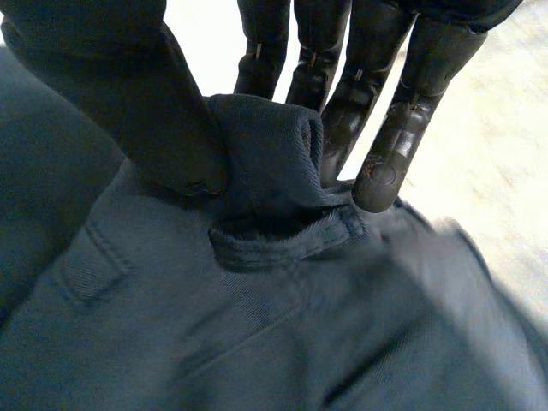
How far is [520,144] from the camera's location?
1.967ft

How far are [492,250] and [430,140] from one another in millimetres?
251

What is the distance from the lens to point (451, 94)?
708 millimetres

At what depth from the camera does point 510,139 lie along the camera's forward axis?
61.1 cm

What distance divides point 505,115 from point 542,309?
355mm

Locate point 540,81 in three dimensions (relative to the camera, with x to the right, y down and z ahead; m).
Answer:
(0.503, -0.226, 0.623)

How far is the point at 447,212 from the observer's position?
0.621 metres

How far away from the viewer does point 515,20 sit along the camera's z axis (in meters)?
0.696

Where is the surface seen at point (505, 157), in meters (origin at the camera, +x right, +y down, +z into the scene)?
(0.424, -0.082, 0.604)

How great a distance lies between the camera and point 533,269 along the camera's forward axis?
1.705 feet

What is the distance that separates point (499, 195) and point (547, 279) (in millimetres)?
152

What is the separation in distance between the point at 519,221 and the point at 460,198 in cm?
9.8

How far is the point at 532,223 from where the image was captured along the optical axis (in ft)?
1.786

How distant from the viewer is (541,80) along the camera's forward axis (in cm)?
62.3

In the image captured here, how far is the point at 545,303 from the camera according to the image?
496mm

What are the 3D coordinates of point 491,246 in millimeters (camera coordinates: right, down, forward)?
(370, 73, 562)

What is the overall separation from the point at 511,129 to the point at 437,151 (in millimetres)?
127

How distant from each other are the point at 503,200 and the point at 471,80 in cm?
28.0
